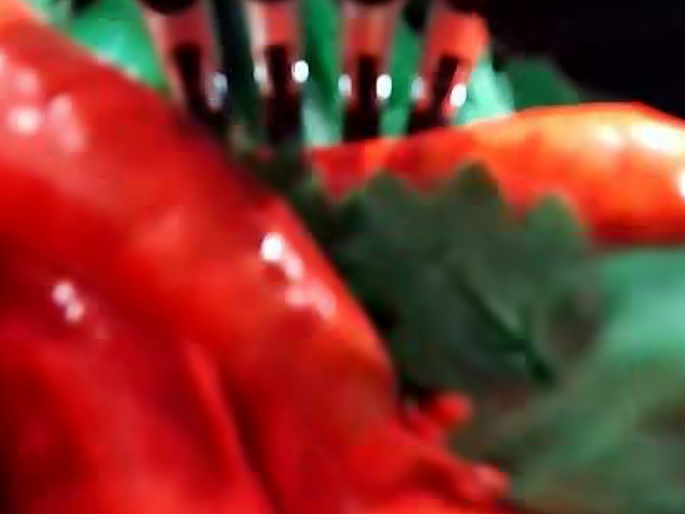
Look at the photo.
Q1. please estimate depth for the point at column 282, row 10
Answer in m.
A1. 0.10 metres.

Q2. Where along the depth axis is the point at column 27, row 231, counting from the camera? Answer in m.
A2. 0.09 metres.

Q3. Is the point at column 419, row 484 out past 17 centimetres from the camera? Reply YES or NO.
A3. NO.

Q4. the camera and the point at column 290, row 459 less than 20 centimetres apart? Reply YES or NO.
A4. YES.

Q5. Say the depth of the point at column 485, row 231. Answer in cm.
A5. 11 centimetres.

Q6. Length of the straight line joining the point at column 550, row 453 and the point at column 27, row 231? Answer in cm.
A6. 10 centimetres.

